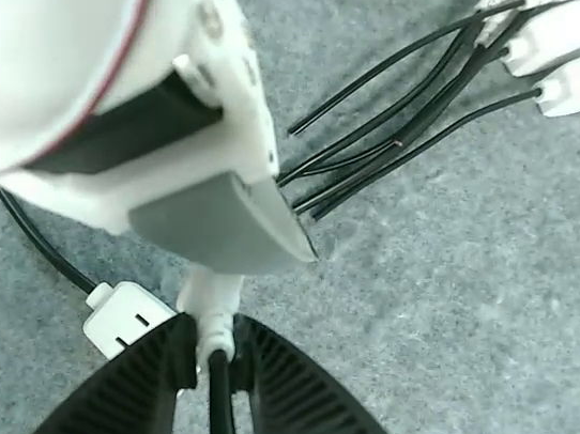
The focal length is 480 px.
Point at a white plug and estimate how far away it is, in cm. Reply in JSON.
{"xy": [127, 312], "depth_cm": 19.4}
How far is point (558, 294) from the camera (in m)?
0.23
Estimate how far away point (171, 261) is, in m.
0.22
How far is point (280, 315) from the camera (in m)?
0.22
